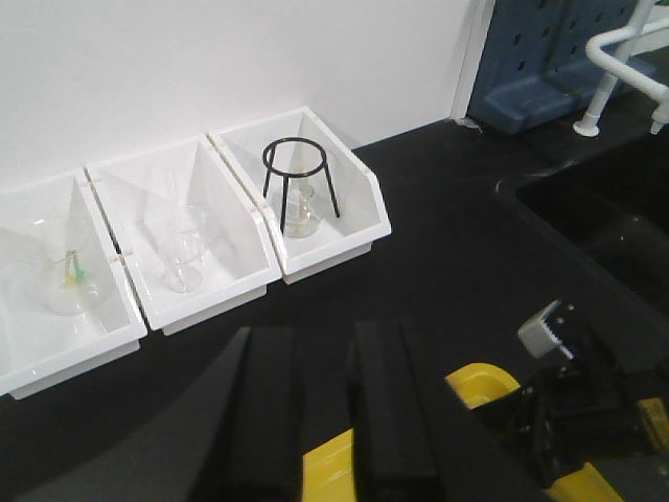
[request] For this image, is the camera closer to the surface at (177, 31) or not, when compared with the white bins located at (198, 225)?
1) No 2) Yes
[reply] 2)
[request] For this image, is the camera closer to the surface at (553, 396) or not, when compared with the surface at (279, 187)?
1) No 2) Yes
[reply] 2)
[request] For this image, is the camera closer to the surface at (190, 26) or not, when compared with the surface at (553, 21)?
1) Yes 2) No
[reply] 1)
